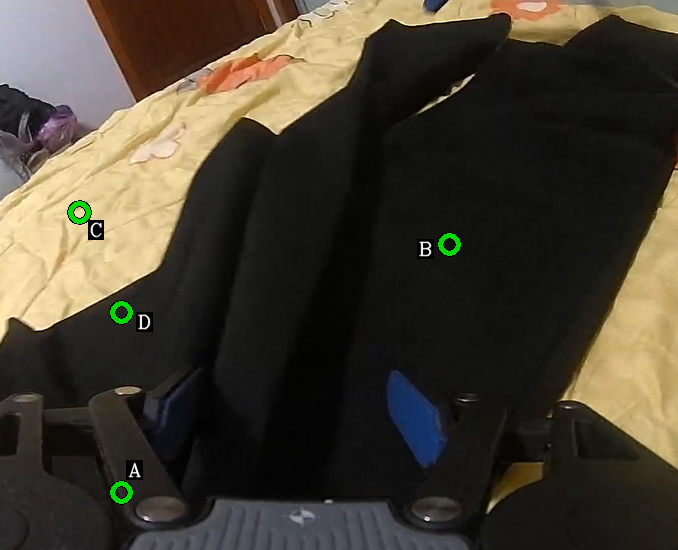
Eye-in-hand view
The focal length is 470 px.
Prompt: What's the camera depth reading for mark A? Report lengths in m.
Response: 0.062 meters, roughly.

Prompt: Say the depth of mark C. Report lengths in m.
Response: 0.354 meters from the camera.

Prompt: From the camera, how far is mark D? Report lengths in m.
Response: The camera is 0.230 meters from mark D.

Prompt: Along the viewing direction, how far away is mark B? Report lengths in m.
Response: Somewhere near 0.203 meters.

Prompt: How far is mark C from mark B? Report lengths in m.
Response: 0.308 meters or so.

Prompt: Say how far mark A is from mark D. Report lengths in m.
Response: About 0.186 meters, straight-line.

